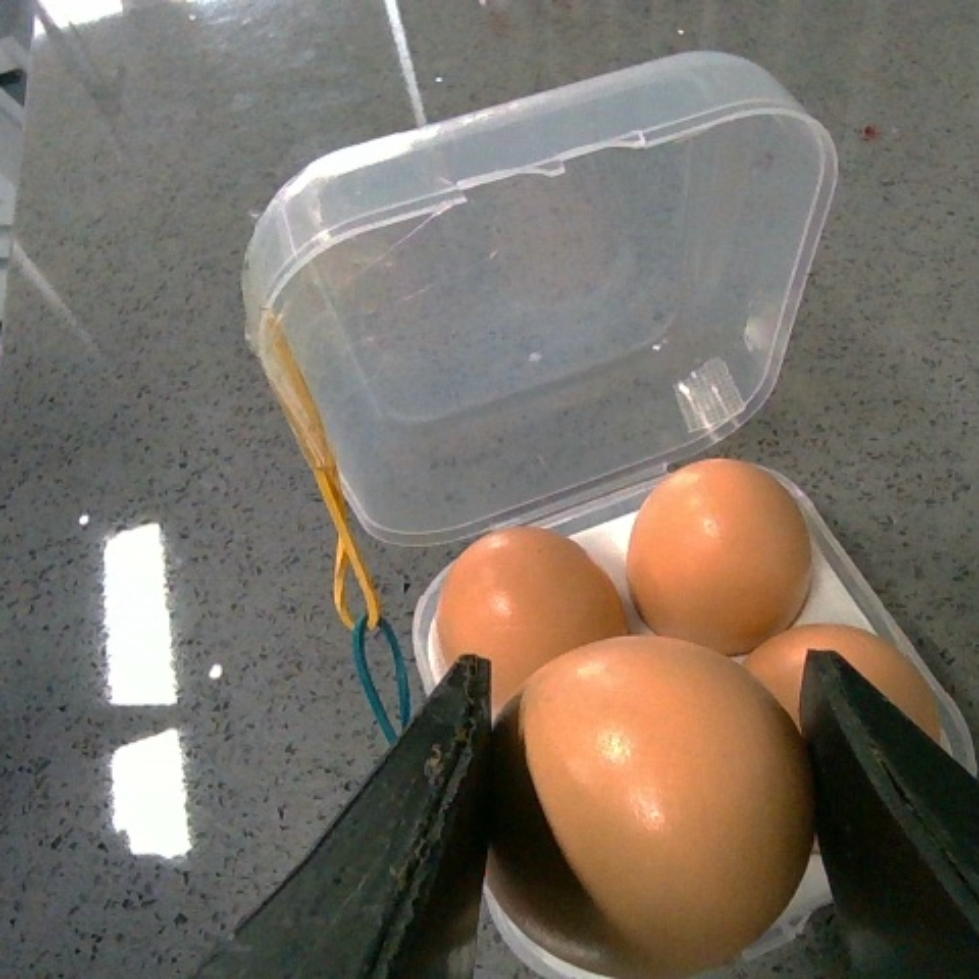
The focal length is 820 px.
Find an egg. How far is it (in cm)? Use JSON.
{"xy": [653, 831], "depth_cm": 8.1}
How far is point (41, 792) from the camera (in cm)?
21.1
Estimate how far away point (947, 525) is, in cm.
23.0
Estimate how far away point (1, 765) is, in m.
0.217
